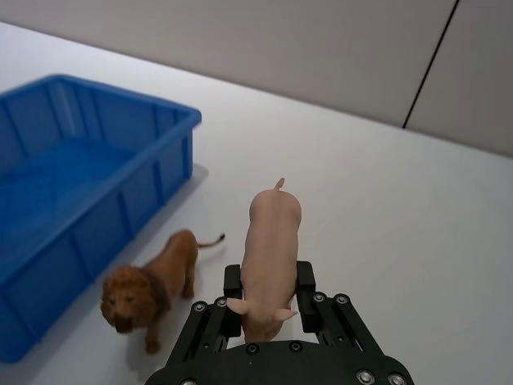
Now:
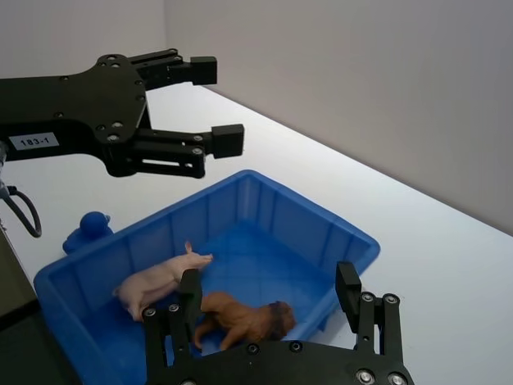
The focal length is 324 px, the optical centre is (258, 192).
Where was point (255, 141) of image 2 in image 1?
[82, 70]
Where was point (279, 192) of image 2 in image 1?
[95, 89]
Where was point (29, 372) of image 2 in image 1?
out of view
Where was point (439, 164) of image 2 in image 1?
[265, 57]
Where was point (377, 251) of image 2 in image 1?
[198, 116]
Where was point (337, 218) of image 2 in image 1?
[157, 99]
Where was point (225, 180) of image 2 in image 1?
[27, 86]
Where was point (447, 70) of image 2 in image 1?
out of view
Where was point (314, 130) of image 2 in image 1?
[148, 52]
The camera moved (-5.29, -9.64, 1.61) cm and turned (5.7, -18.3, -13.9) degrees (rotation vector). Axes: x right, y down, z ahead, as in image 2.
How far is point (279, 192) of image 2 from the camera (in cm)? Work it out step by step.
Match in image 1: (95, 89)
Lens distortion: small
Corrected for the turn = (95, 89) rotated by (-5.7, 18.3, 13.9) degrees = (234, 111)
Parallax in y = 111 - 192 = -81 px
Pixels from centre = 111 - 192 = -81 px
Depth = (focal length · move down - pixels from centre · move ahead) / parallax = (324 · (-9.64) - (-81) · 1.61) / (-81) = (-3123.36 - (-130.41)) / (-81) = -2992.95 / (-81) = 36.9 cm
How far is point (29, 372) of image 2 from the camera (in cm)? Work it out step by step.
Match in image 1: out of view, so can't triangulate
Estimated depth ≈ 82.1 cm
